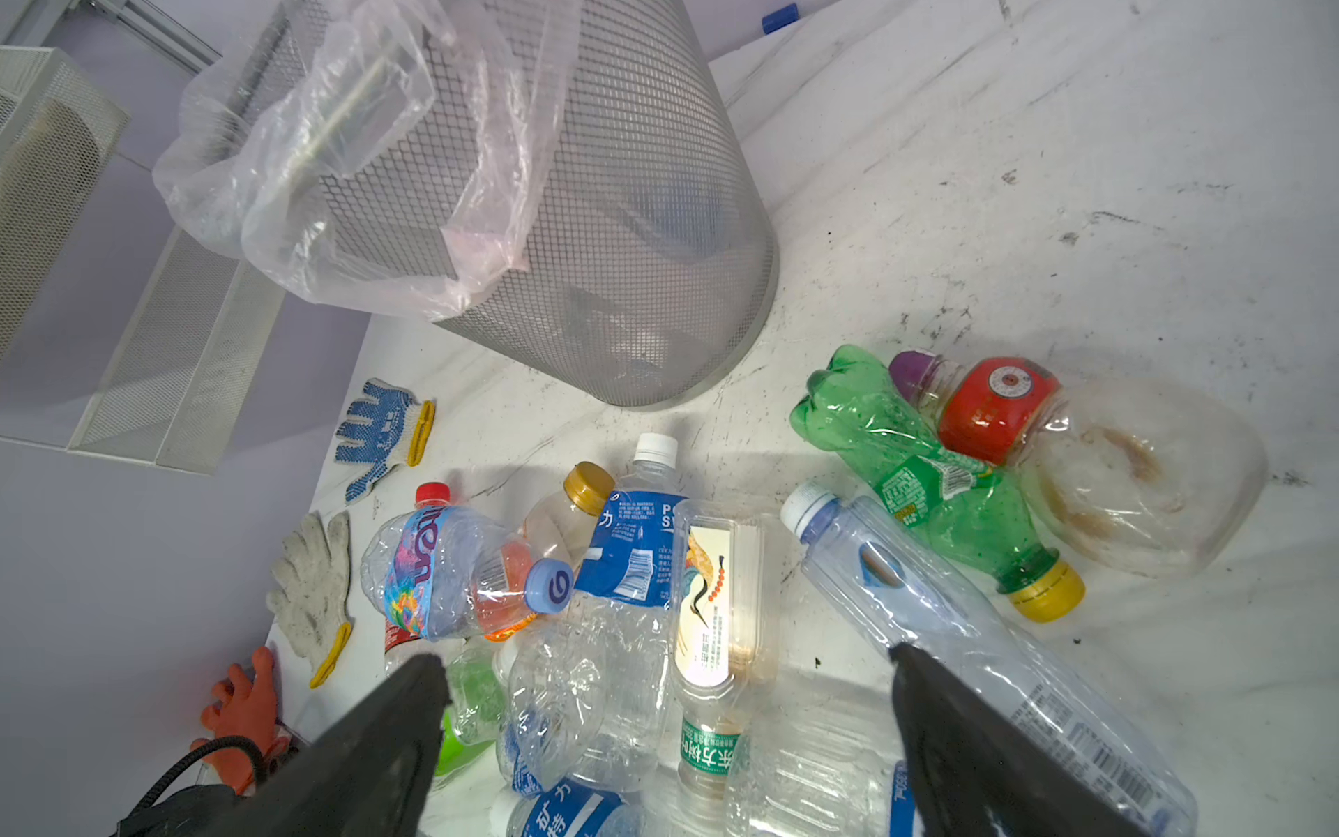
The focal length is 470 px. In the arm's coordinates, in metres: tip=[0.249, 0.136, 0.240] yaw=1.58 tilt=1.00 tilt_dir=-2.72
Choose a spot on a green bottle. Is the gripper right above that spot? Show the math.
Green bottle: pixel (935, 478)
Spot straight below the gripper: (869, 640)
Gap right in the image ≈ 0.052 m
Gap up in the image ≈ 0.074 m
Image right, in the arm's axes = (cos(yaw), sin(yaw)) = (cos(1.58), sin(1.58)) = (-0.009, 1.000)
Image up, in the arm's axes = (-sin(yaw), cos(yaw)) = (-1.000, -0.009)
Move = gap right × image right + gap up × image up = 0.052 × (-0.009, 1.000) + 0.074 × (-1.000, -0.009) = (-0.074, 0.051) m
New position = tip + move = (0.249, 0.136) + (-0.074, 0.051) = (0.175, 0.187) m
Length of the move = √((-0.074)² + 0.051²) = 0.090 m
Lined up (within 0.02 m)? 0.090 ≥ 0.02, so no
